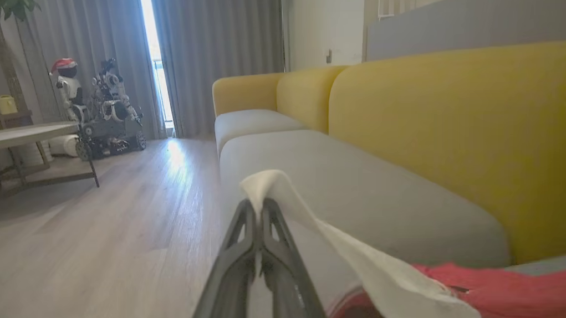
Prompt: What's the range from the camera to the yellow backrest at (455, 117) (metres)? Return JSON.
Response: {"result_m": 0.7}

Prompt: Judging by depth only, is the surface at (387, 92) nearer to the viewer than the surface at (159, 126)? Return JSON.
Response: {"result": true}

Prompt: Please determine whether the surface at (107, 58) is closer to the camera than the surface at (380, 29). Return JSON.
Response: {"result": false}

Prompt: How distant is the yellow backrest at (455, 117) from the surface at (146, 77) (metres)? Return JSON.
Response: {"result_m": 3.3}

